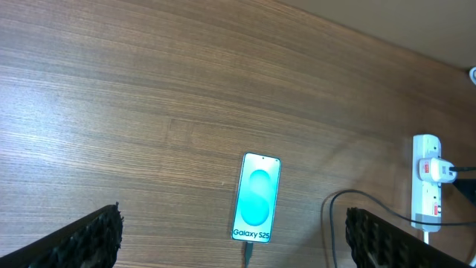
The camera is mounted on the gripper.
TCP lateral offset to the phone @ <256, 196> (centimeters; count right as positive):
3
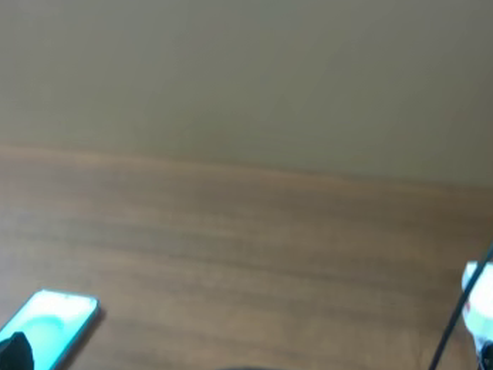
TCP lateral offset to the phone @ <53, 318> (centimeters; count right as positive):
-18
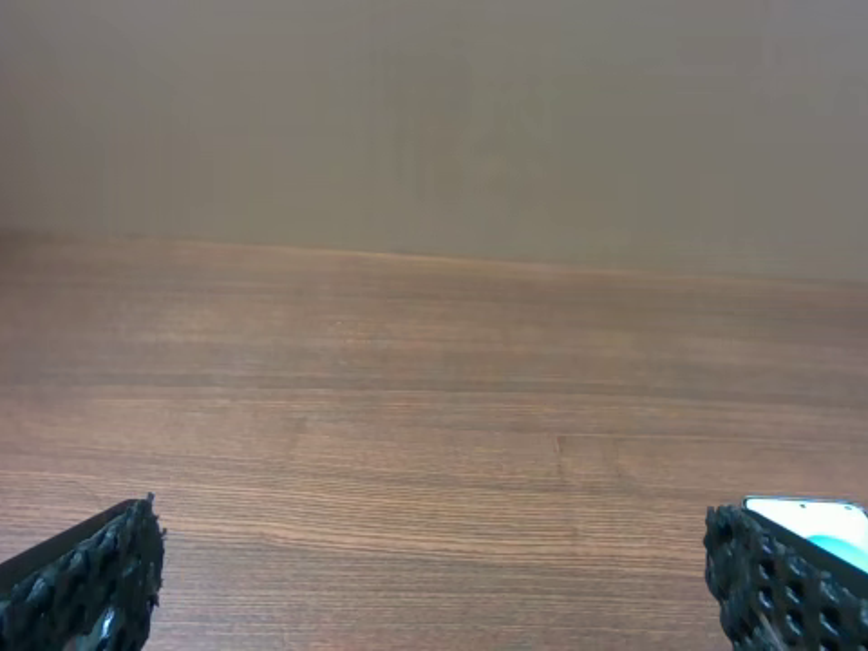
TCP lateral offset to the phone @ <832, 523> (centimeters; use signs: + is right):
22
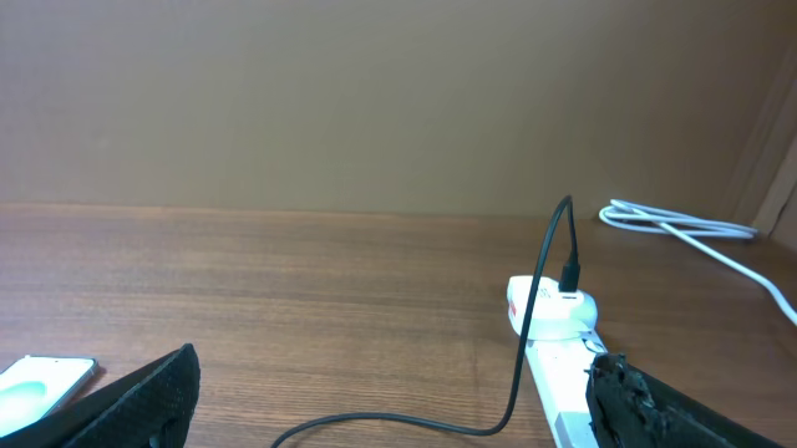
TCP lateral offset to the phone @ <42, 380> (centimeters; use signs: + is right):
-28
